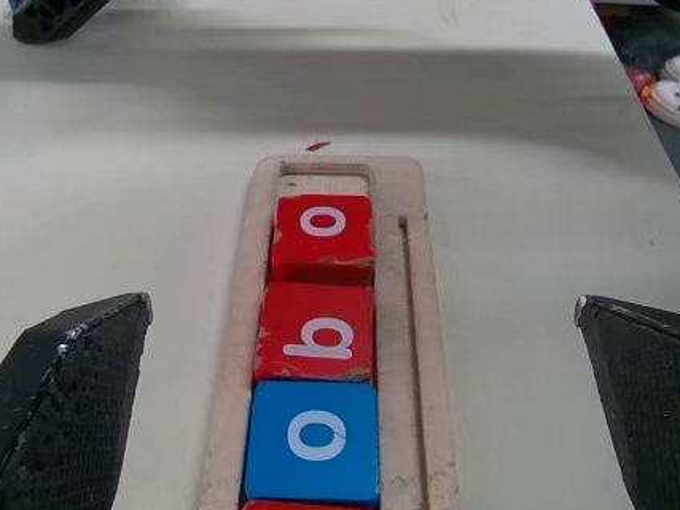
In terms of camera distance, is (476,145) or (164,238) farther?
(476,145)

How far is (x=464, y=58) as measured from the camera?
0.30 m

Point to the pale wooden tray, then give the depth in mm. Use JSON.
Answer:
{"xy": [410, 365], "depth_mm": 172}

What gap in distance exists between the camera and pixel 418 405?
0.537 feet

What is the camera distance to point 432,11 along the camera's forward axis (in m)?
0.33

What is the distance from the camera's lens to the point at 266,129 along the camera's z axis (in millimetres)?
252

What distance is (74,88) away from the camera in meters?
0.27

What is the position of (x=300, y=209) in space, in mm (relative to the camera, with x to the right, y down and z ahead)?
(-13, -15, 203)

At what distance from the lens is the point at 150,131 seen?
0.814 ft

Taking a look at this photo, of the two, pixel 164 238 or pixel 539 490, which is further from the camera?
pixel 164 238

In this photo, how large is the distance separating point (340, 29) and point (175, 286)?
175 millimetres

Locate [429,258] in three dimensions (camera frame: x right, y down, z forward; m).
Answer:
(0.028, 0.001, 0.202)

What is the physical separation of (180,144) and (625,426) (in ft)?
0.64

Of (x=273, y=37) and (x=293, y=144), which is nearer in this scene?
(x=293, y=144)

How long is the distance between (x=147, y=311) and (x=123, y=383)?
0.056 ft

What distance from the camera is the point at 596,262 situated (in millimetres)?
209

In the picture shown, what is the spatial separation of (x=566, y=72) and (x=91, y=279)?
0.737 ft

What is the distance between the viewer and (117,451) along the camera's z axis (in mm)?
86
